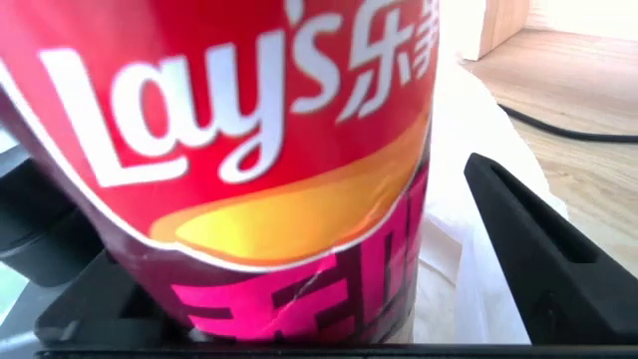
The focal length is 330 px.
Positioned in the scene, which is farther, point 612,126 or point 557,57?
point 557,57

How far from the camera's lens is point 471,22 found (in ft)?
1.165

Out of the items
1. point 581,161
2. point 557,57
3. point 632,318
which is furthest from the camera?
point 557,57

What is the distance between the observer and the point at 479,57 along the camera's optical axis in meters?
0.371

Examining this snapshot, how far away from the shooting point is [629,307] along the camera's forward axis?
64 millimetres

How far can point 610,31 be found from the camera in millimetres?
355

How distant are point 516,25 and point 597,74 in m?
0.127

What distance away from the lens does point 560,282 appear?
7.3 cm

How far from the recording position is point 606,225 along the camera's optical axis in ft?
0.606

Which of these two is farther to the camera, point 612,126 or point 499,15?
point 499,15

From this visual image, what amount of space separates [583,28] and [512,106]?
184 millimetres

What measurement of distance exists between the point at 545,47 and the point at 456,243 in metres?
0.339

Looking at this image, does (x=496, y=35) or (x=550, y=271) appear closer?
(x=550, y=271)

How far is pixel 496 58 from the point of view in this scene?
0.369m

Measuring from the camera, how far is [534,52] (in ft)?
1.194

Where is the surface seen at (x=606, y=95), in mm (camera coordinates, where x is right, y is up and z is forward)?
(254, 74, 282)

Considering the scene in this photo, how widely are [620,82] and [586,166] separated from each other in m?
0.137

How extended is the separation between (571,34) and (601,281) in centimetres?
43.5

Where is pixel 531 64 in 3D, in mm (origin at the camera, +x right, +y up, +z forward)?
(231, 123, 345)

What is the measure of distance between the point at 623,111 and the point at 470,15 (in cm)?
17.4

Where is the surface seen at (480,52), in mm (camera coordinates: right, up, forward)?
(188, 145, 369)

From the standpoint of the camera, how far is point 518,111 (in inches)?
11.29

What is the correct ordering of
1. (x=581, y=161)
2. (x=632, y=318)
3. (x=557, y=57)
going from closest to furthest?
(x=632, y=318) → (x=581, y=161) → (x=557, y=57)
